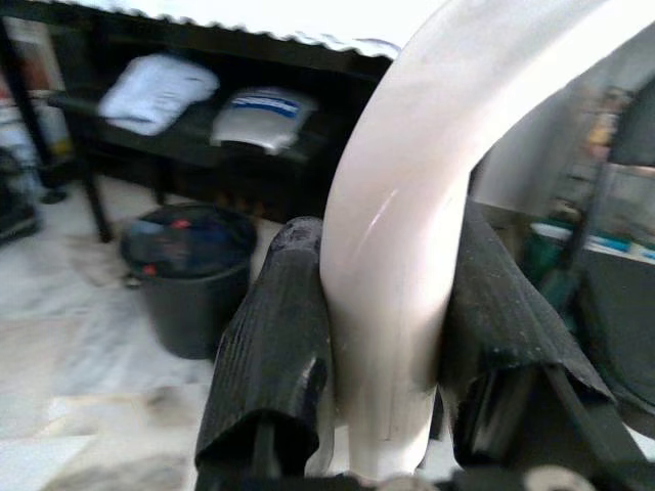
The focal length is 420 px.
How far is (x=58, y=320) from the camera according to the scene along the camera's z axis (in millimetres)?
979

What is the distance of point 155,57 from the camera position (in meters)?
0.927

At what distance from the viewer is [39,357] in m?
0.899

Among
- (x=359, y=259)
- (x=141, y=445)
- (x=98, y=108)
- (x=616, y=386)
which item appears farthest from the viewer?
(x=98, y=108)

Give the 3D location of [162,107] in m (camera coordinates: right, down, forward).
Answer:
(-0.362, -0.270, 0.871)

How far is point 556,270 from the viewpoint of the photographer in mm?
785

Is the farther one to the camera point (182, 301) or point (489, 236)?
point (182, 301)

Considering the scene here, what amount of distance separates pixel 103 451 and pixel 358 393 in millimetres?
919

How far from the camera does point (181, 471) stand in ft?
2.496

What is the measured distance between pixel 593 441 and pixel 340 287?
4.4 cm

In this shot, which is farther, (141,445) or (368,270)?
(141,445)

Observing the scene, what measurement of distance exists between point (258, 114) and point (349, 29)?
0.262 metres

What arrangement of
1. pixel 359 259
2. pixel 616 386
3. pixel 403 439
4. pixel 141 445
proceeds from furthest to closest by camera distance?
pixel 141 445 → pixel 616 386 → pixel 403 439 → pixel 359 259

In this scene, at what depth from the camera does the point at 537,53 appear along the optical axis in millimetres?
63

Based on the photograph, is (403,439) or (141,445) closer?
(403,439)

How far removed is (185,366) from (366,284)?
3.173 ft

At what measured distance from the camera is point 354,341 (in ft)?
0.213

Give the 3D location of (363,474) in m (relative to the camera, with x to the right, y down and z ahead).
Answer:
(0.006, 0.047, 0.080)

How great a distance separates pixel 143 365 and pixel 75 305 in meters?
0.279

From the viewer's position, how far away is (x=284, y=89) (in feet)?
3.091

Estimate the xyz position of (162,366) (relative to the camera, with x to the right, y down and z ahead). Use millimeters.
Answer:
(-382, 299, 914)

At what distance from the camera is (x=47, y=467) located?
0.748m

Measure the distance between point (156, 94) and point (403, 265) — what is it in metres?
0.956
